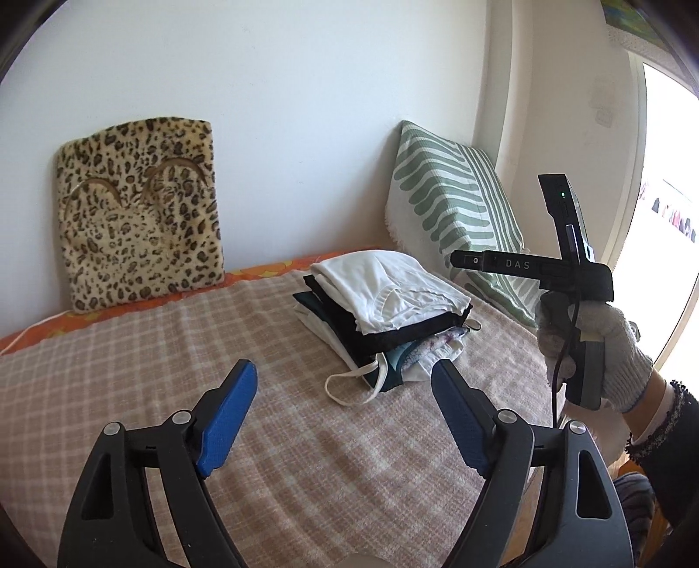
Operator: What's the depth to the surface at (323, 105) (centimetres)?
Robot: Close to 56.4 cm.
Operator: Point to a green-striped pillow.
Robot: (455, 210)
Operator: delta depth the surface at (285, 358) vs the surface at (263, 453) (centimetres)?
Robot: Close to 12.8 cm.
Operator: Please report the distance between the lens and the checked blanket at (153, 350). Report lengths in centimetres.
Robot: Depth: 32.4 cm.
